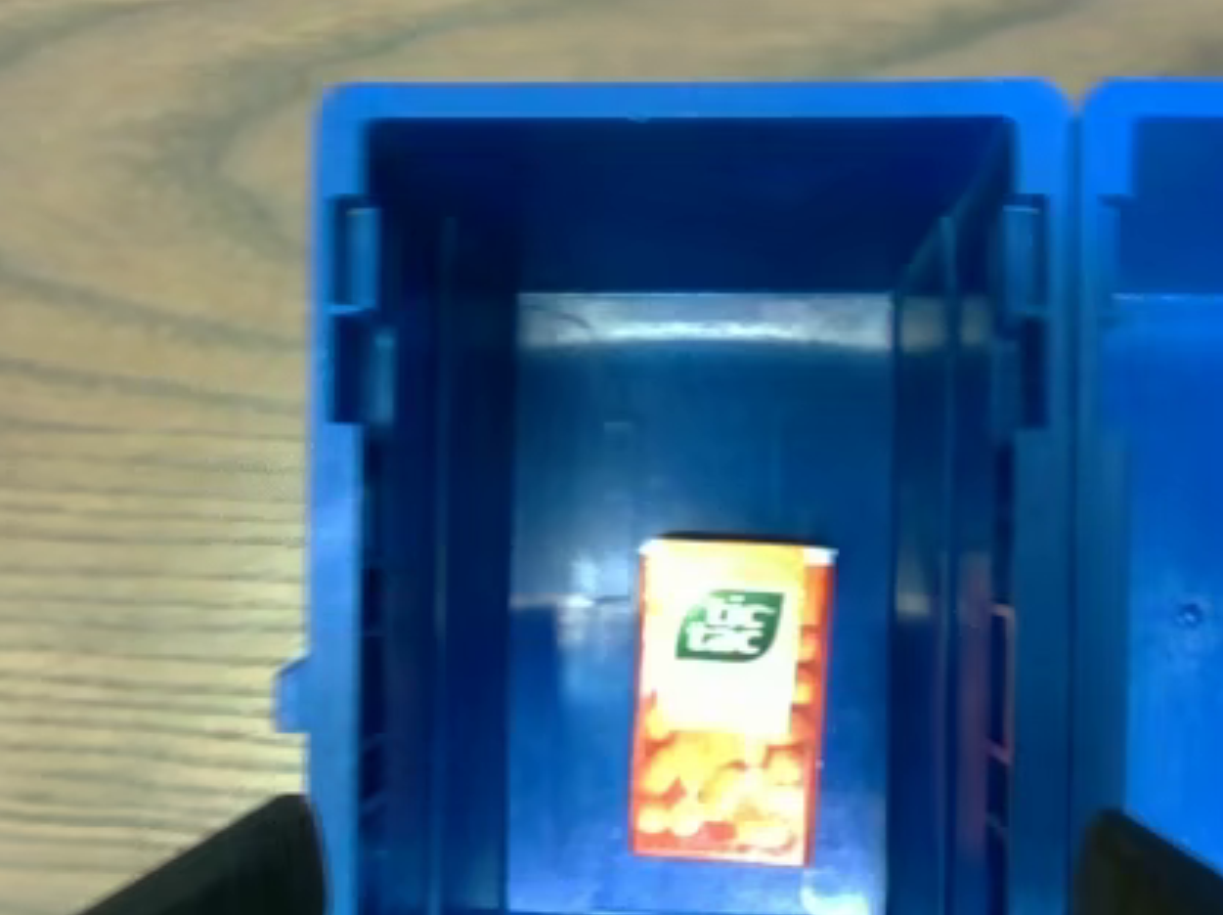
the orange box @ (x=734, y=593) estimated length	5.4 centimeters
the orange box @ (x=734, y=593) real width	3.1 centimeters
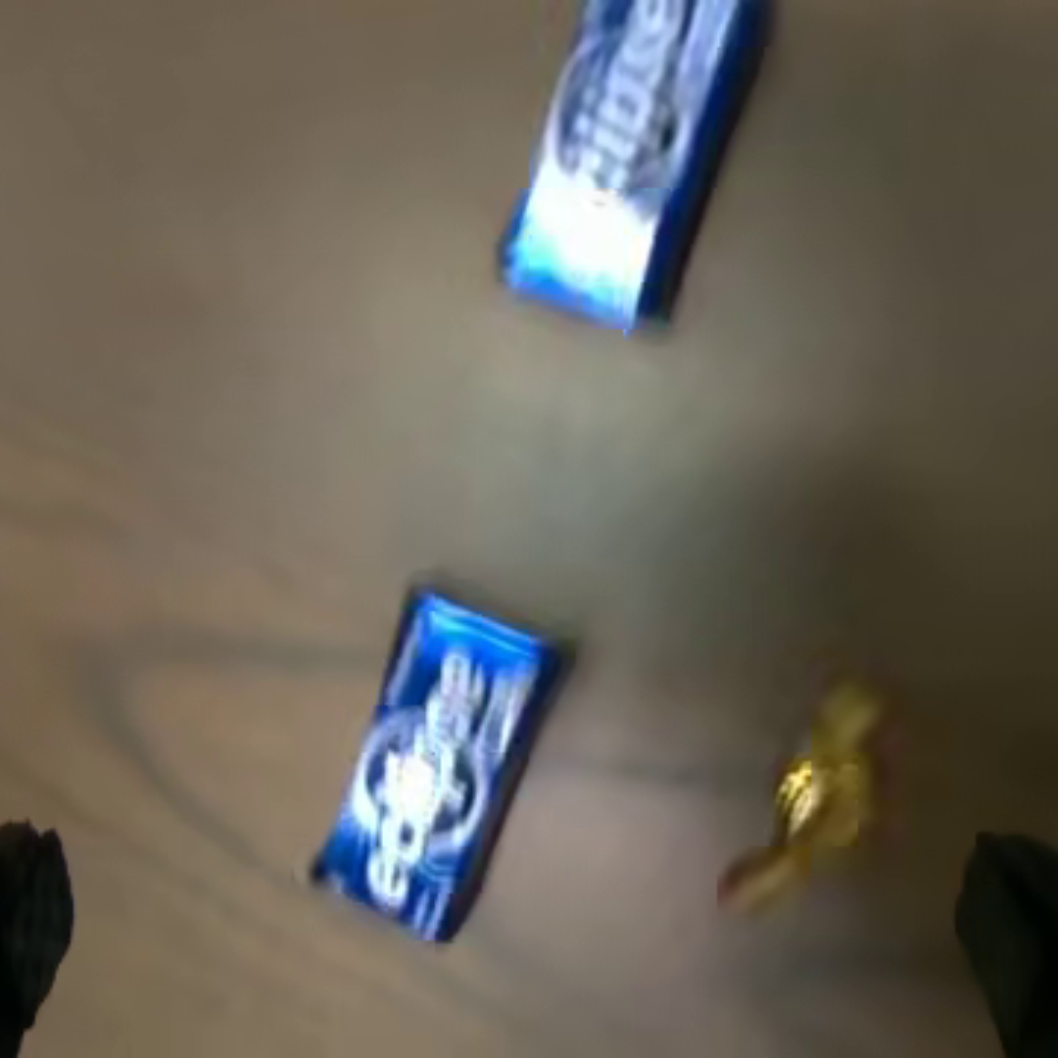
the blue-wrapped candy @ (x=474, y=671) estimated length	7.5 centimeters
the blue-wrapped candy @ (x=474, y=671) real width	3.5 centimeters
